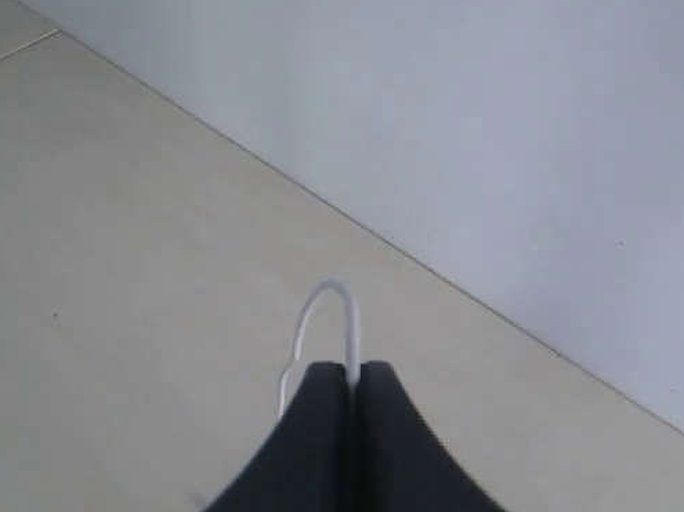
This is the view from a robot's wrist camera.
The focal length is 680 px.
[request] What is the depth value of pixel column 32, row 152 (cm)? Tell me briefly.
[reply] Approximately 77.3 cm.
[request] Is pixel column 605, row 438 nearer the camera than pixel column 282, row 229, or is it the reverse? Answer in a sentence.
[reply] It looks like pixel column 605, row 438 is nearer.
[request] Estimate the camera's range to pixel column 31, row 123. Give it in cm. Tell me briefly.
[reply] 80.2 cm, roughly.
